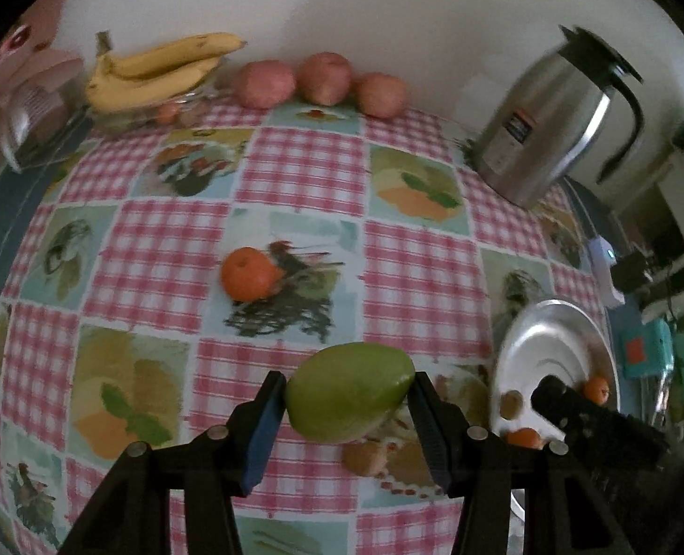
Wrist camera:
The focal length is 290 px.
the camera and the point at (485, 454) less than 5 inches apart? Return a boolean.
True
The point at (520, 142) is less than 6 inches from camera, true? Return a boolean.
False
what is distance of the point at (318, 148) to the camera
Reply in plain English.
In this image, the depth of the point at (318, 148) is roughly 11.6 inches.
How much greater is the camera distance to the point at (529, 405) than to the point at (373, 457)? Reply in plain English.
Behind the point at (373, 457), at a greater camera distance, sits the point at (529, 405), by 2.2 inches.
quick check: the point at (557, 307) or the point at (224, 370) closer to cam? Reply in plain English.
Between the point at (557, 307) and the point at (224, 370), the one more in the foreground is the point at (224, 370).
